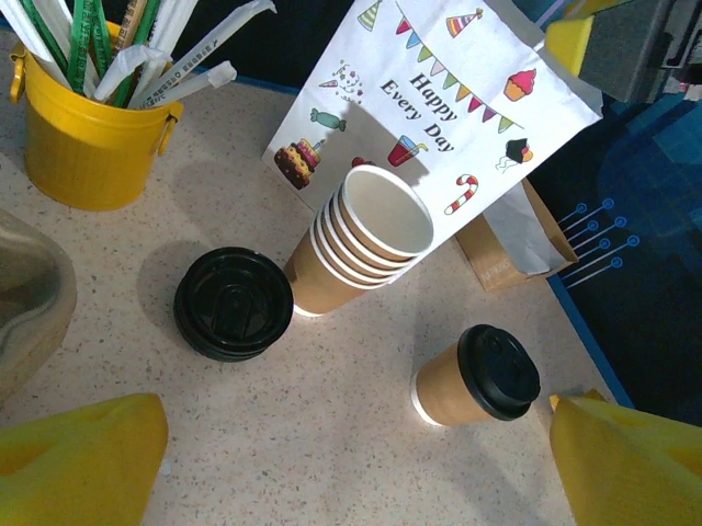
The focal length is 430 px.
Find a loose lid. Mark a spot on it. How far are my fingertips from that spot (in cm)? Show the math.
Where the fingertips would meet: at (356, 419), depth ≈ 9.3 cm
Loose lid: at (235, 304), depth ≈ 35.3 cm
Ahead = object depth − fingertip depth = 35.3 − 9.3 = 26.0 cm
Right of the fingertips ≈ -9.7 cm
Down from the fingertips ≈ 0.0 cm
Total distance = √(ahead² + right² + down²) = √(26.0² + (-9.7)² + 0.0²) = 27.8 cm
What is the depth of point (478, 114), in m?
0.361
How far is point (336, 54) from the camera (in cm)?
39.2
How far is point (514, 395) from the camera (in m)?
0.364
